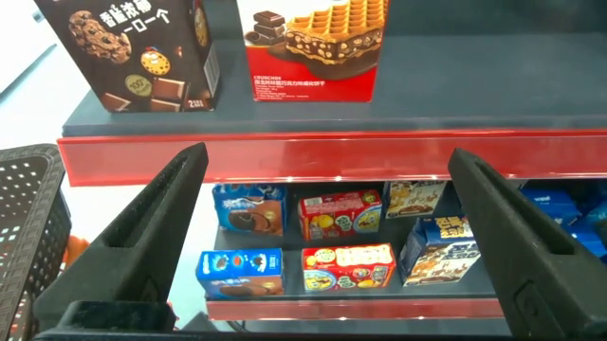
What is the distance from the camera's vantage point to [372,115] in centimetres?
23.2

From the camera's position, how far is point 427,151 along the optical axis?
23.3 centimetres

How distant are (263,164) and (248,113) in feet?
0.14

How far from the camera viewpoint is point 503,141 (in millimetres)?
228

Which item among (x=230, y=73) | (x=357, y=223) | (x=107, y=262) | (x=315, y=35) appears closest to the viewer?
(x=107, y=262)

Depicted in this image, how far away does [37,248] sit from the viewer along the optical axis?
0.24 metres

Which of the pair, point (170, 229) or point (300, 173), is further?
point (300, 173)

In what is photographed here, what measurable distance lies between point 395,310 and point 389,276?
0.244 feet

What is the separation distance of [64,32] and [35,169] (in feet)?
0.64

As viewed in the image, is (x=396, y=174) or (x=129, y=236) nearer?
(x=129, y=236)

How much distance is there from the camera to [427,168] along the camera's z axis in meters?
0.24

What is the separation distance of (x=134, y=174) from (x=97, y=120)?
49mm

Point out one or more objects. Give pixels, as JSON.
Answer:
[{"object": "black basket", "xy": [27, 218]}]

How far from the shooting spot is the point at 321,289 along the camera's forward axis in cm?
51.8

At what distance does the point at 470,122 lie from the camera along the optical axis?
0.765ft

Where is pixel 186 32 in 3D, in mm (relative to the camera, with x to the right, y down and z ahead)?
(-75, -92, 198)

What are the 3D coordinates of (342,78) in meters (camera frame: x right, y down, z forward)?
(0.029, -0.071, 0.225)

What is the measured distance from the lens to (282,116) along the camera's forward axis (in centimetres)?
23.2
